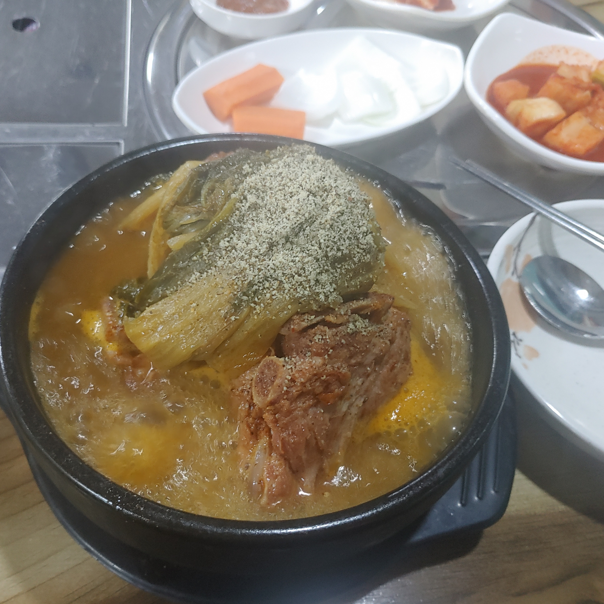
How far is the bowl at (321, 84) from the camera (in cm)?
40.2
